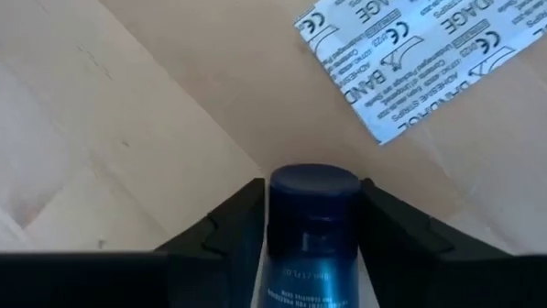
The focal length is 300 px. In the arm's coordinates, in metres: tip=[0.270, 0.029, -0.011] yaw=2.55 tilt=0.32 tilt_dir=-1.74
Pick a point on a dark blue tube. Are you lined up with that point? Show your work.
Dark blue tube: at (312, 220)
Spot straight below the gripper: (312, 192)
Error right in the image ≈ 0.001 m
Error up in the image ≈ -0.002 m
Image right, in the arm's axes = (cos(yaw), sin(yaw)) = (cos(2.55), sin(2.55)) = (-0.830, 0.558)
Image up, in the arm's axes = (-sin(yaw), cos(yaw)) = (-0.558, -0.830)
Move = error right · image right + error up · image up = 0.001 · (-0.830, 0.558) + (-0.002) · (-0.558, -0.830) = (0.000, 0.002) m
Target = tip + move = (0.270, 0.029) + (0.000, 0.002) = (0.270, 0.031) m
Distance to move = √(0.000² + 0.002²) = 0.002 m
Lined up (within 0.02 m)? 0.002 < 0.02, so yes
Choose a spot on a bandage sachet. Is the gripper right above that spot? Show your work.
Bandage sachet: at (432, 46)
Spot straight below the gripper: (312, 192)
Error right in the image ≈ 0.041 m
Error up in the image ≈ 0.053 m
Image right, in the arm's axes = (cos(yaw), sin(yaw)) = (cos(2.55), sin(2.55)) = (-0.830, 0.558)
Image up, in the arm's axes = (-sin(yaw), cos(yaw)) = (-0.558, -0.830)
Move = error right · image right + error up · image up = 0.041 · (-0.830, 0.558) + 0.053 · (-0.558, -0.830) = (-0.064, -0.021) m
Target = tip + move = (0.270, 0.029) + (-0.064, -0.021) = (0.206, 0.008) m
Distance to move = √((-0.064)² + (-0.021)²) = 0.067 m
Lined up (within 0.02 m)? 0.067 ≥ 0.02, so no
